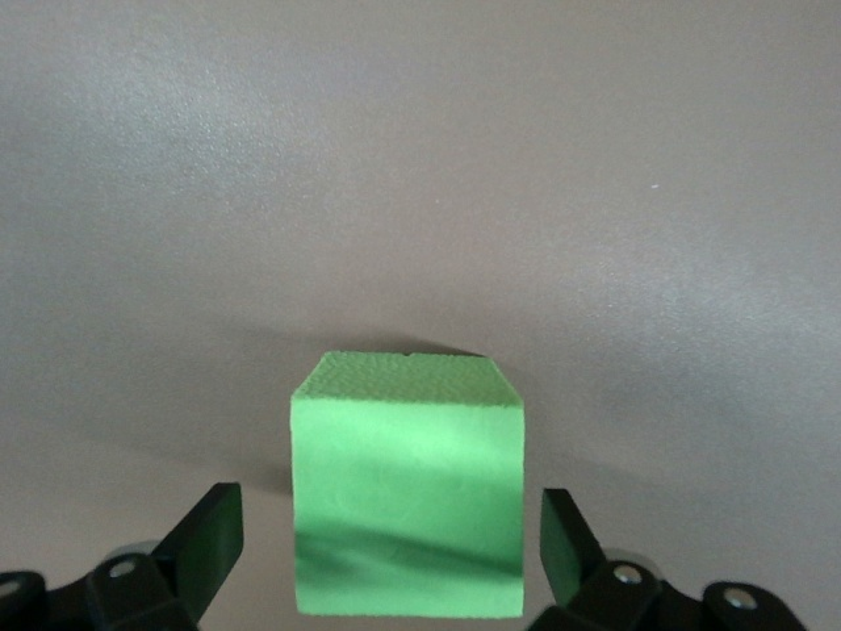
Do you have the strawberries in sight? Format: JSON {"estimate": false}
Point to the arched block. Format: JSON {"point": null}
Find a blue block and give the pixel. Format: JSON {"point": null}
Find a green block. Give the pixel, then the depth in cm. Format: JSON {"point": [406, 506], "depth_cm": 13.2}
